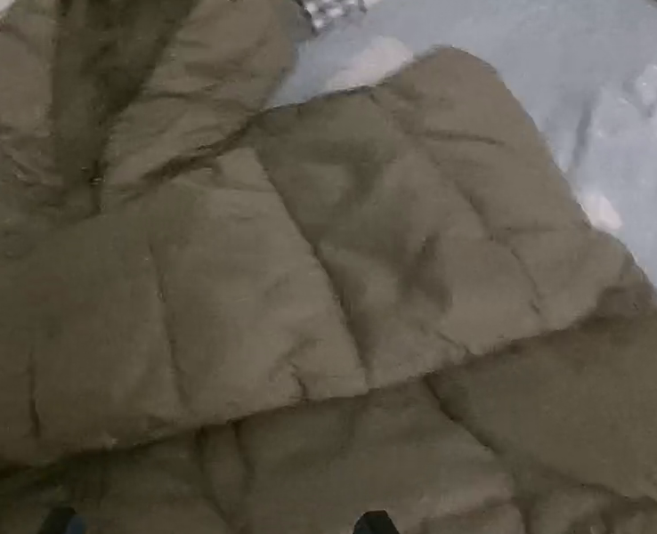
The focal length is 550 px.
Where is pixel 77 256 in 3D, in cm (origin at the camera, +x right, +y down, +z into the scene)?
(-13.6, -0.9, 27.8)

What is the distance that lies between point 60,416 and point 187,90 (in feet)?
0.776

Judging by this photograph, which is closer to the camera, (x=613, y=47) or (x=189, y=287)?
(x=189, y=287)

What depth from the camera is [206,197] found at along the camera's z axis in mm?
283

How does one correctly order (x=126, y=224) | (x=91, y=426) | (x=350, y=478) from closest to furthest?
(x=350, y=478), (x=91, y=426), (x=126, y=224)

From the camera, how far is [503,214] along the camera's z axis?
22.6 cm

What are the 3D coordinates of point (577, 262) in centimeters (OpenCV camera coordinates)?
(10.5, -0.6, 21.4)

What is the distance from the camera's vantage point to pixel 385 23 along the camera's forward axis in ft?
1.641

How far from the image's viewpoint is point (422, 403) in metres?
0.201

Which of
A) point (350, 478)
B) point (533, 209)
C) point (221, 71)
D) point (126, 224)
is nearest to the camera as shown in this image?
point (350, 478)

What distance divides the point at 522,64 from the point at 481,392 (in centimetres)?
31.9

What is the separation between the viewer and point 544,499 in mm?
157

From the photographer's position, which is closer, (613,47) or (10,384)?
(10,384)

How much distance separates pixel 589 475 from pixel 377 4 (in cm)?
50.2

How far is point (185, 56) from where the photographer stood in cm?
34.3

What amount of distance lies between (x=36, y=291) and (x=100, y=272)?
0.139ft

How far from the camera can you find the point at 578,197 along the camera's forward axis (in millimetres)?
296

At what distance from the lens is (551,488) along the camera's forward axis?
16.0 centimetres

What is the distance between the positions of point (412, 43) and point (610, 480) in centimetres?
41.2

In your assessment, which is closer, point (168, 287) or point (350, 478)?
point (350, 478)

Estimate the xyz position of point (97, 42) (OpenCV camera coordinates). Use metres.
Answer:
(-0.181, -0.198, 0.406)

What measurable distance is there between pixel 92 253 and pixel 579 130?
1.022 feet

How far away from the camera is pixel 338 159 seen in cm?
27.4
